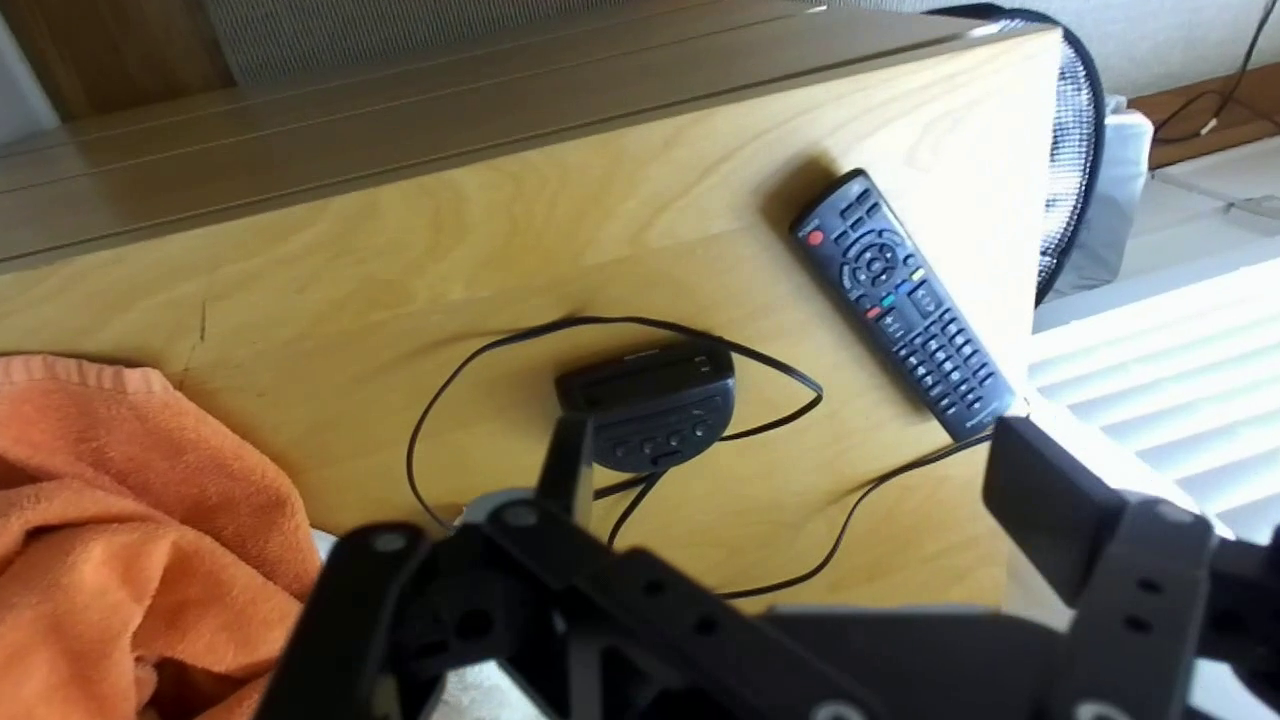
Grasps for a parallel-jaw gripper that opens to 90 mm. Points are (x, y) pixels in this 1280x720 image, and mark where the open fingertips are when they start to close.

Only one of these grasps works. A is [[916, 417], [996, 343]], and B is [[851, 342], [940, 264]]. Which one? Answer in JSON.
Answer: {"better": "B", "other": "off_balance"}

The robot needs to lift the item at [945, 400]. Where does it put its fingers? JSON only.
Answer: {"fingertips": [[854, 349], [947, 271]]}

